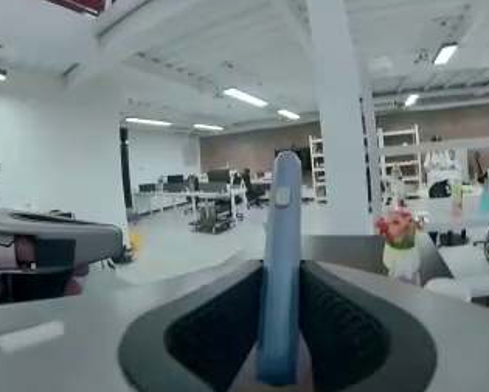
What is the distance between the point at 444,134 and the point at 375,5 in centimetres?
375.8

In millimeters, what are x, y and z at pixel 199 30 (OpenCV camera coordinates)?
(-532, -1686, 2090)

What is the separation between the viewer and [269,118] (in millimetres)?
4703

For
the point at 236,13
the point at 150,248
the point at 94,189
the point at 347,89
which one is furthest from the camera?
the point at 150,248

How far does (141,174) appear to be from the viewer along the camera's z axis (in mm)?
5078

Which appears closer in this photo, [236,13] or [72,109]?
[236,13]

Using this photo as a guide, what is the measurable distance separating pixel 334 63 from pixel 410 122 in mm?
4395

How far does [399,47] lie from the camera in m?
2.27

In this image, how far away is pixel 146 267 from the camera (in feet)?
11.03

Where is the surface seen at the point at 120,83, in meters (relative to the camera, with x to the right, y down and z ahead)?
(-2.089, -1.736, 3.423)

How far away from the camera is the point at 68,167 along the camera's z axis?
3125mm

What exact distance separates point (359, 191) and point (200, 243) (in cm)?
346.3

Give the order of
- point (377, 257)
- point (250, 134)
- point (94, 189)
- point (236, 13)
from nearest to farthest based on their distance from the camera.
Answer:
point (377, 257)
point (236, 13)
point (94, 189)
point (250, 134)

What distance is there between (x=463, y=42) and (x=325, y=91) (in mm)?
2408

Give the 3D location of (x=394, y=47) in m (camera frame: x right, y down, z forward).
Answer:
(1.956, -1.930, 2.292)

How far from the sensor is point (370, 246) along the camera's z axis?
85.9 centimetres

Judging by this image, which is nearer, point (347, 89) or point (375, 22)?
point (347, 89)

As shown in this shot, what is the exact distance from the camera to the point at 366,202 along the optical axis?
103.8 centimetres

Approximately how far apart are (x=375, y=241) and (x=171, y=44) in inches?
110.05

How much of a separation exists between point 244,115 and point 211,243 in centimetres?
259.2

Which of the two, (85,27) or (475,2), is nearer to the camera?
(475,2)

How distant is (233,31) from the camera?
2145 mm

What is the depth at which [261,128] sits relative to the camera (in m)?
4.85
